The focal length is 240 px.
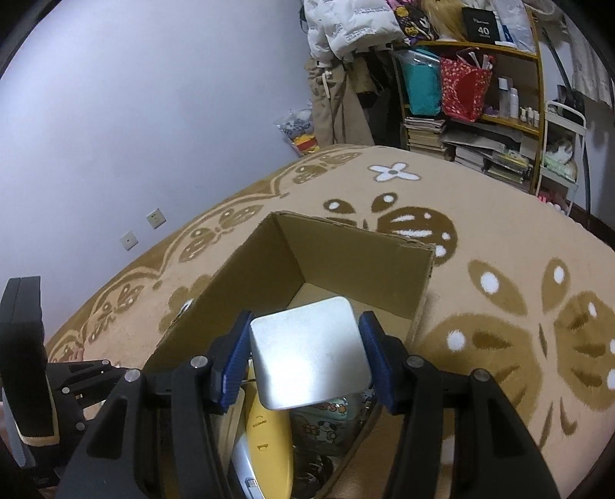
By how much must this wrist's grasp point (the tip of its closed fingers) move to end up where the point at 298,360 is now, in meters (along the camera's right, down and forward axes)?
(-0.004, 0.008, -0.036)

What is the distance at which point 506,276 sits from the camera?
20.5cm

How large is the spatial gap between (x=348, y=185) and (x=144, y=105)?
112.0cm

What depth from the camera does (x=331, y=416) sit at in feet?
0.431

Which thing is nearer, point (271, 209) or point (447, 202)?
point (447, 202)

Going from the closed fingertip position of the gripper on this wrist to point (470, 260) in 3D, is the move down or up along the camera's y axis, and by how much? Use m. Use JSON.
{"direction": "up", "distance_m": 0.030}

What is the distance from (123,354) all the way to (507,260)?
0.564 metres

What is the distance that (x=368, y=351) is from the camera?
9.1 cm

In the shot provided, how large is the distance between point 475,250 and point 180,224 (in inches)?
51.50

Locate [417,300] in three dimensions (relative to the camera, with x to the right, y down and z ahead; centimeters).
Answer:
(9.7, 3.9, 18.8)

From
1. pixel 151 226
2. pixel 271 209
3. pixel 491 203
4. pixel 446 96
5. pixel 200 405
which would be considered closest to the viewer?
pixel 200 405

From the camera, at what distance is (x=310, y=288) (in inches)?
10.82

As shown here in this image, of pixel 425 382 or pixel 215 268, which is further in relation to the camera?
pixel 215 268

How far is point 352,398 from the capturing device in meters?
0.135

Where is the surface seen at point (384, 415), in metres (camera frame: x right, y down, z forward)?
(0.068, 0.138, 0.163)

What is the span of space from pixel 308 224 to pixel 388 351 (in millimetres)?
137

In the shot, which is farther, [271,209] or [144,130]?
[144,130]

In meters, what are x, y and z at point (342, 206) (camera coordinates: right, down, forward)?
(0.058, -0.078, 0.371)

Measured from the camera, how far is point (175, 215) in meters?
1.139

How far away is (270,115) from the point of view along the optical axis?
3.785ft

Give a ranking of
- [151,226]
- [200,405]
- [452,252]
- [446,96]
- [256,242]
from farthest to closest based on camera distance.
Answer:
[151,226] > [446,96] > [452,252] > [256,242] > [200,405]

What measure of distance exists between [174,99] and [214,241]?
39.03 inches

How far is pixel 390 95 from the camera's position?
0.974 metres

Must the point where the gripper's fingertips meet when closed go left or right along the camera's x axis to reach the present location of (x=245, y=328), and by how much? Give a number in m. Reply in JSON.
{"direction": "left", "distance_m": 0.028}

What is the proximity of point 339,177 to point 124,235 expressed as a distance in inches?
46.86

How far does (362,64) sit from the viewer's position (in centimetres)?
85.0

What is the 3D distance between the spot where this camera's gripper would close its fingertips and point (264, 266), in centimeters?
10.2
